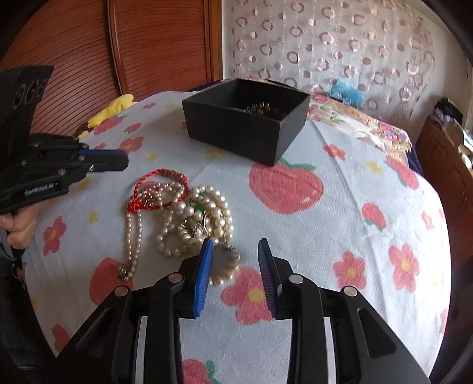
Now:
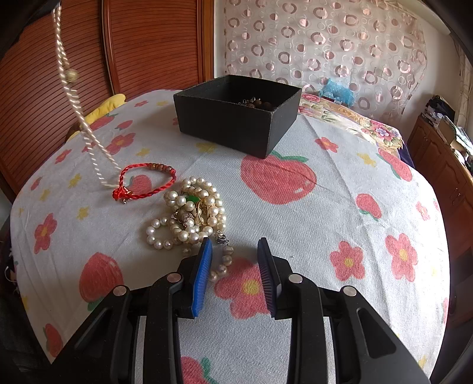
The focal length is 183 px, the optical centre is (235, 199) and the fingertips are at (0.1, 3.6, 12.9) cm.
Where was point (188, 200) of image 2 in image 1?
[197, 209]
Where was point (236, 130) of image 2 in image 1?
[245, 137]
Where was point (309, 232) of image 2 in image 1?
[314, 243]
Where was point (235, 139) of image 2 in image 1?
[243, 146]
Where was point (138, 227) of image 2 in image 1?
[147, 234]
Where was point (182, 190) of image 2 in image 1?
[191, 199]
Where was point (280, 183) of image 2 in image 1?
[287, 192]
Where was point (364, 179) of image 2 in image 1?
[371, 188]
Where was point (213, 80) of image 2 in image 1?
[221, 83]
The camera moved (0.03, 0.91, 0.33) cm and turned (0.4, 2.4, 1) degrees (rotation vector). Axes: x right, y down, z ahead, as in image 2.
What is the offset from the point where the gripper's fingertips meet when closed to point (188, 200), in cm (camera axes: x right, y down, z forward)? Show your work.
Match in image 1: (197, 209)
Lens distortion: too large to triangulate
Estimated depth ≈ 13.5 cm
Right of the camera = (x - centre x) * depth / focal length = (188 - 235) * 13.5 / 183 = -3.5 cm
Down from the camera = (y - centre y) * depth / focal length = (200 - 199) * 13.5 / 183 = 0.1 cm
From the fingertips = (right, down, depth) - fingertips = (-3.5, 0.1, 13.5) - (0.1, 3.6, 12.9) = (-3.6, -3.5, 0.6) cm
Would closing now pinch that exact spot? no
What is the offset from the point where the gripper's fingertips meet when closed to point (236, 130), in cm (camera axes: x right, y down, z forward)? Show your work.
Match in image 1: (245, 137)
Lens distortion: small
Corrected for the turn = (245, 137) rotated by (-0.4, -2.4, -1) degrees = (236, 138)
Parallax in y = 138 - 130 = 8 px, too small to triangulate
Estimated depth ≈ 18.0 cm
Right of the camera ≈ 0.0 cm
Down from the camera ≈ -7.2 cm
From the fingertips = (right, down, depth) - fingertips = (0.0, -7.2, 18.0) - (0.1, 3.6, 12.9) = (-0.1, -10.8, 5.1) cm
Would closing now pinch that exact spot? no
